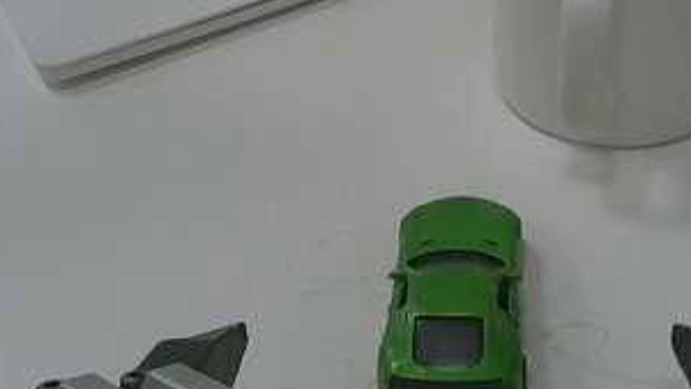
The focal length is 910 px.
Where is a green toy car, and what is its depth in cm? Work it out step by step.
Position in the image: (452, 364)
Opposite edges: (390, 309), (519, 309)
Apparent size = 519 − 390 = 129 px
Real size ≈ 3.4 cm
Distance = focal length × real size ÷ apparent size = 910 × 3.4 ÷ 129 = 24.0 cm
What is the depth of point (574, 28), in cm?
25.7
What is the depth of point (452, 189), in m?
0.301
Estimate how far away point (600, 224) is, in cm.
28.4
